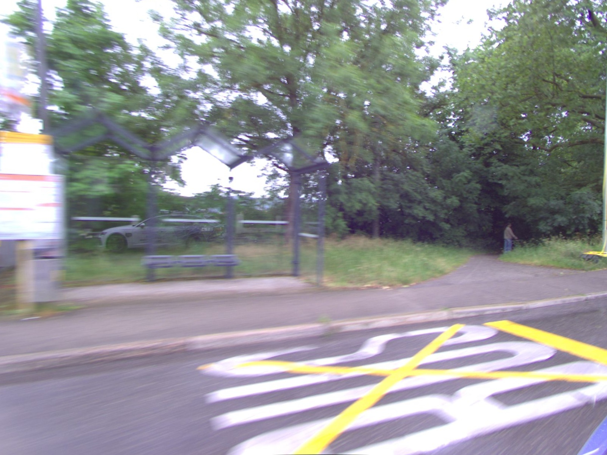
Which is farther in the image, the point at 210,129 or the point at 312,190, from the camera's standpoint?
the point at 312,190

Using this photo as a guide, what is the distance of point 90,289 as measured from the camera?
6.72 m

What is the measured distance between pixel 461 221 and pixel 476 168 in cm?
421

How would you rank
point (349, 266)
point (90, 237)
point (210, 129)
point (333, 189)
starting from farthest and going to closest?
point (333, 189) > point (90, 237) > point (349, 266) > point (210, 129)

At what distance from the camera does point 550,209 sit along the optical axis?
15.3 meters

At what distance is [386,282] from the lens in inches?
294

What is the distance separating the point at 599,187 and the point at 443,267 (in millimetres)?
11168

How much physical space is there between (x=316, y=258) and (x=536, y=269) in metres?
6.06

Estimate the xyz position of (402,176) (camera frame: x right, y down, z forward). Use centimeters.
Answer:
(420, -208, 1574)

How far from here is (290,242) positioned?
1280 cm

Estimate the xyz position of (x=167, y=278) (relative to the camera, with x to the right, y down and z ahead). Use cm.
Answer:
(-274, 99, 777)

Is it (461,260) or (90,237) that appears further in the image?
(461,260)

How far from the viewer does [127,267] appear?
8085 mm

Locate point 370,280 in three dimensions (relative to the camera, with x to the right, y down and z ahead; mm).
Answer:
(1363, 1032, 7610)

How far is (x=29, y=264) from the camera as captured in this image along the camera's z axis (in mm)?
5181

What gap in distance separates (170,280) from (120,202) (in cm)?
347

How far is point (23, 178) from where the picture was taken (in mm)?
5086

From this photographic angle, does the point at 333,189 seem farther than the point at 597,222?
No

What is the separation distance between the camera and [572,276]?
866 centimetres

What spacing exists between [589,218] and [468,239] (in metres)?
5.38

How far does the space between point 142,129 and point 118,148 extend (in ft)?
2.60

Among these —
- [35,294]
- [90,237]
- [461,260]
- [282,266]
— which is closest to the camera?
[35,294]

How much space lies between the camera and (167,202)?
11.1m
